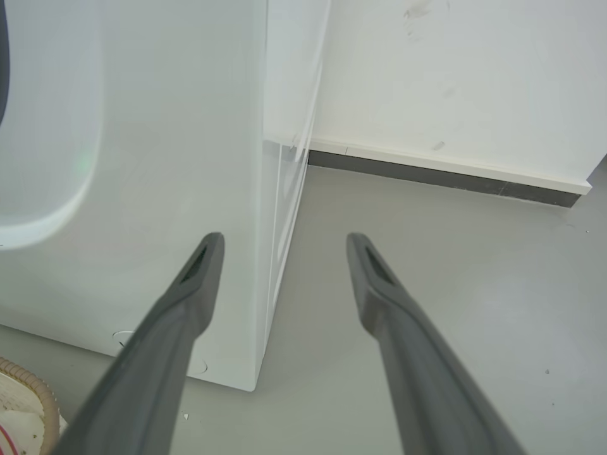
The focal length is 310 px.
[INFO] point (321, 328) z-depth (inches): 20
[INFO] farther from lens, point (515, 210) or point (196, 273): point (515, 210)
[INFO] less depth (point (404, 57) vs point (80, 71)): point (80, 71)
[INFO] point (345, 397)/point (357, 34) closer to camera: point (345, 397)
